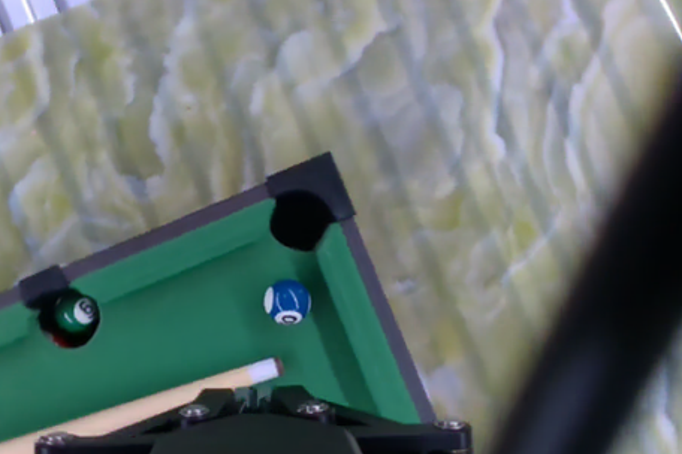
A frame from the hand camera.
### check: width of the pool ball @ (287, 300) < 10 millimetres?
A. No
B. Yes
A

